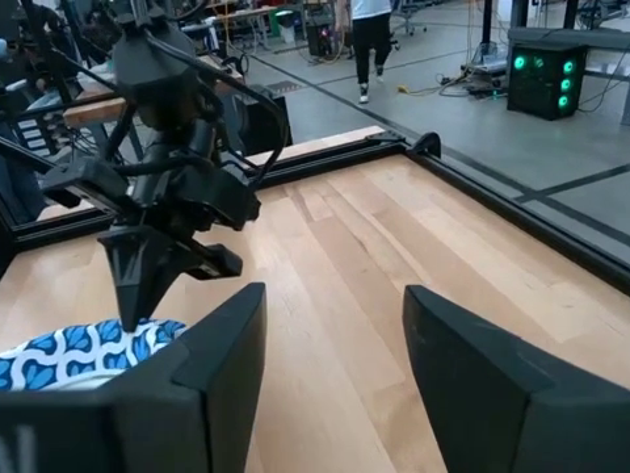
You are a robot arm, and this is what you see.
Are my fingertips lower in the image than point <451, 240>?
Yes.

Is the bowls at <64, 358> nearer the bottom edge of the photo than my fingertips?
Yes.

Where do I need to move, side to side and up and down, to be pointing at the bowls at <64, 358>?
Left 21.3 cm, down 17.2 cm.

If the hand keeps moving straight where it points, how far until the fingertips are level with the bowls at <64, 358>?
Roughly 20.6 cm.

